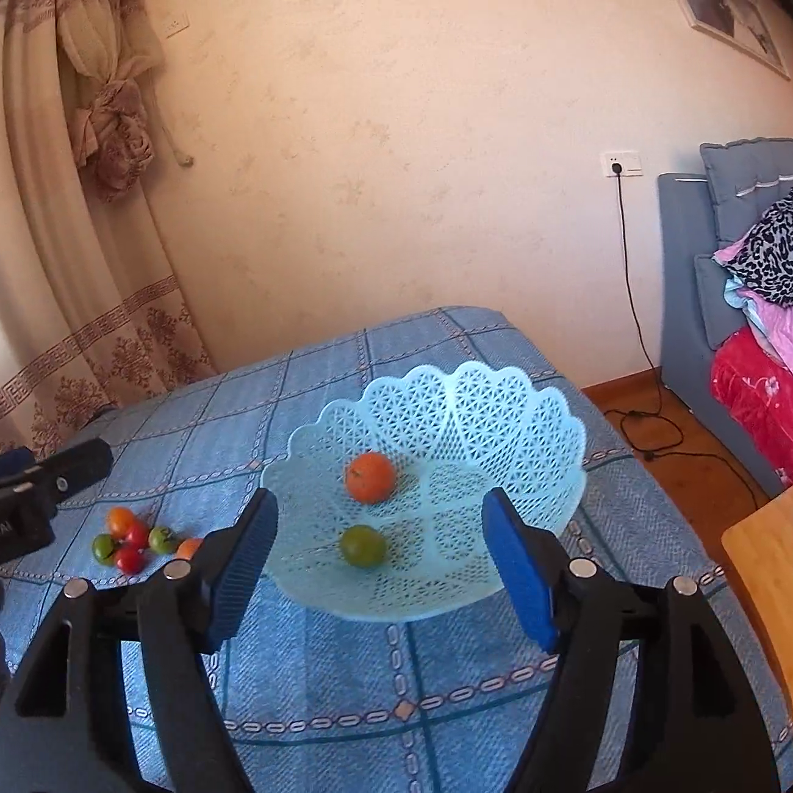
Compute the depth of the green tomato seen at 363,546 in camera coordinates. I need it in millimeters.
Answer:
219 mm
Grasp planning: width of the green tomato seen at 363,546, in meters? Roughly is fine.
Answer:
0.03 m
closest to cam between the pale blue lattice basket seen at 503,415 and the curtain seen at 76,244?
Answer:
the pale blue lattice basket
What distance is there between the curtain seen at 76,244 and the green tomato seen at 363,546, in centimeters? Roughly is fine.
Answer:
93 cm
